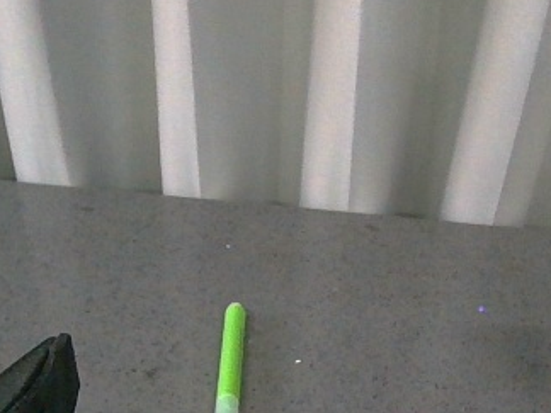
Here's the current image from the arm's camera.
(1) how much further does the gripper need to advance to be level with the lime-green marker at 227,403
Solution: 25 centimeters
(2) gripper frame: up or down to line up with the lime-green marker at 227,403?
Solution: down
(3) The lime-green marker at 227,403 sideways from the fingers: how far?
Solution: left: 5 centimeters
